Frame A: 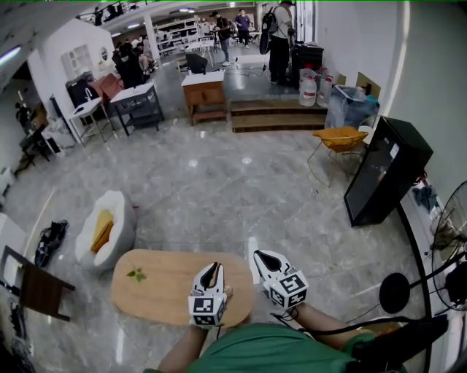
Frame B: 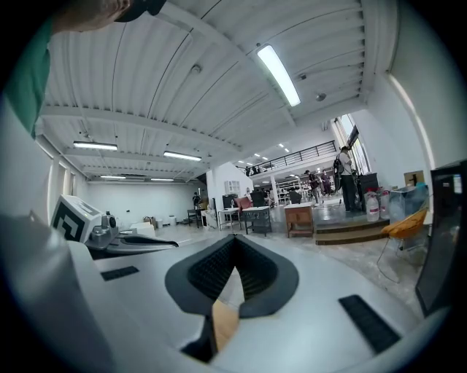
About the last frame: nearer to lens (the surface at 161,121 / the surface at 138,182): surface at 161,121
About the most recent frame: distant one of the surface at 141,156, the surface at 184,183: surface at 184,183
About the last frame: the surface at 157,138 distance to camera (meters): 2.60
